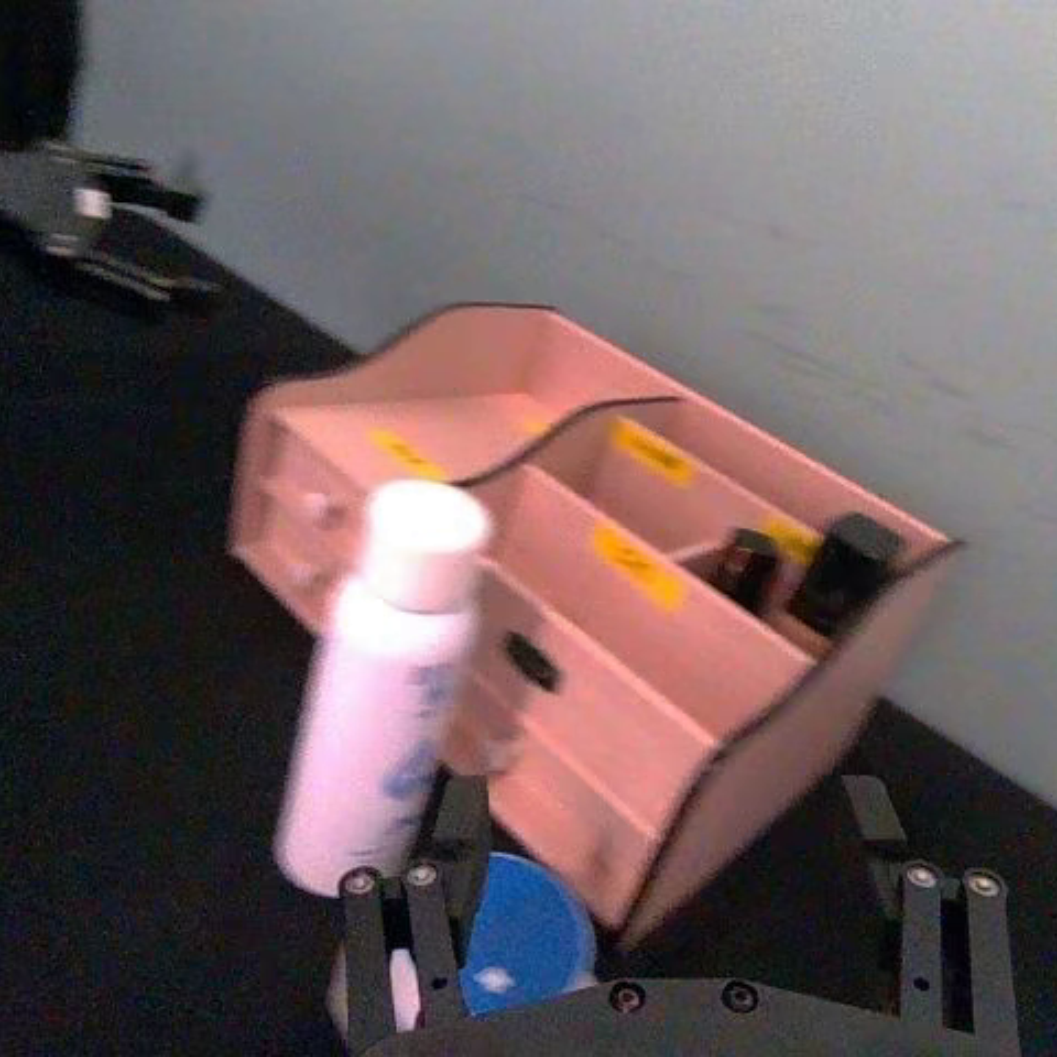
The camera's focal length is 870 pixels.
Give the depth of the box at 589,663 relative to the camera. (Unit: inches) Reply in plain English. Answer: The estimated depth of the box at 589,663 from the camera is 12.3 inches.
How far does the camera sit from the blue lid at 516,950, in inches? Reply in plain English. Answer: The range from the camera to the blue lid at 516,950 is 9.5 inches.
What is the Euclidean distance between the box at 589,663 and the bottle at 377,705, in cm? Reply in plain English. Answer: The distance of the box at 589,663 from the bottle at 377,705 is about 8.4 centimeters.
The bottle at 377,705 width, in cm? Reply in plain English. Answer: The width of the bottle at 377,705 is 4.5 centimeters.
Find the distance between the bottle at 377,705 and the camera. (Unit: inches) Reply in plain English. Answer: In camera coordinates, the bottle at 377,705 has a depth of 10.0 inches.
